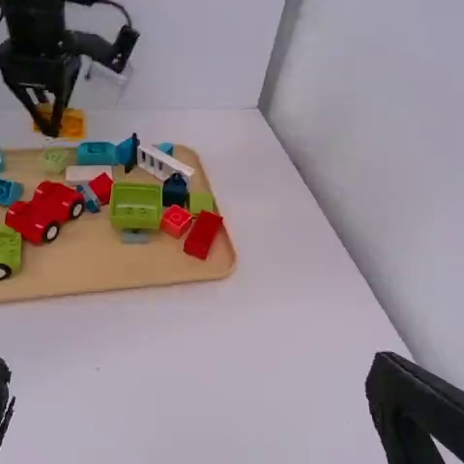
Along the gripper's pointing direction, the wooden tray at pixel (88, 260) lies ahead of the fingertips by 33.0 cm.
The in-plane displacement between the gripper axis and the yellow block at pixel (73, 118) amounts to 13.8 cm to the left and 0.3 cm up.
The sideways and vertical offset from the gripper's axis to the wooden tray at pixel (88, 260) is 12.2 cm to the left and 15.4 cm down.
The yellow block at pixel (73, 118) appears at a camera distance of 45.0 cm.
